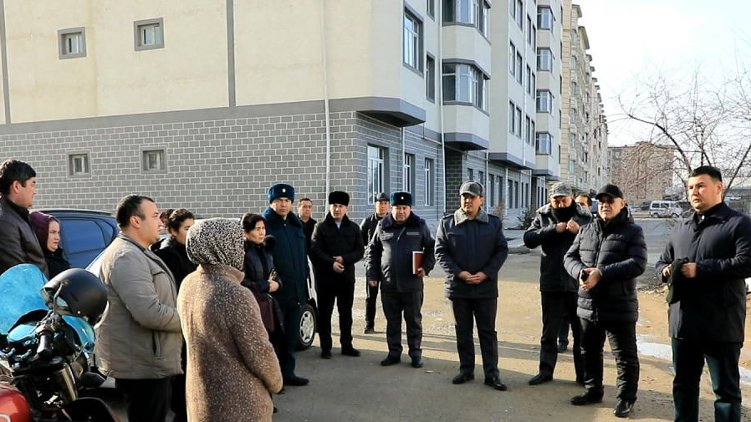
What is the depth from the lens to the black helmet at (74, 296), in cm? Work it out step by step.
Opposite edges: (42, 294), (108, 294)
Actual span across the view ≈ 28.2 cm
Span in the image = 108 - 42 = 66 px
Focal length ≈ 700 px
Depth = focal length · actual span / span in the image = 700 · 28.2 / 66 = 299.1 cm
